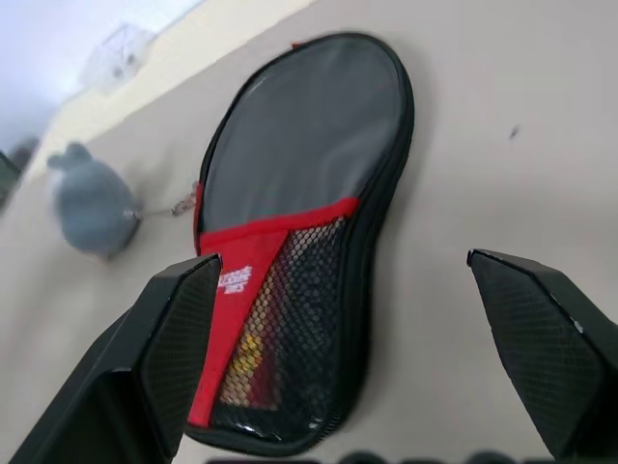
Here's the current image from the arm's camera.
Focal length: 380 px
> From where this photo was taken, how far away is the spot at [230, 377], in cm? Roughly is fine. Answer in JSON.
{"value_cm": 20}
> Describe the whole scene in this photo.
A rounded, zippered case in grey, black and red, with a dark mesh panel, lies on a pale surface. A small blue-grey ornament attached by a chain rests to its left. Two dark gripper jaws reach in from the lower left and right edges of the view.
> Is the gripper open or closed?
It is open.
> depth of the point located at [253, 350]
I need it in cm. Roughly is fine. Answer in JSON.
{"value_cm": 20}
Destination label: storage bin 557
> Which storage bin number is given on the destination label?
Bin 557
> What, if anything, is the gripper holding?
The gripper is not holding anything.
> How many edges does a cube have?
Twelve edges
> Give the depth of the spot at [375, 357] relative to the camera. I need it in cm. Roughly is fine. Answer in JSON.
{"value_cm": 19}
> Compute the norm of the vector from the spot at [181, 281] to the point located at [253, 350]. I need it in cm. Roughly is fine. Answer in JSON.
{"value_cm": 13}
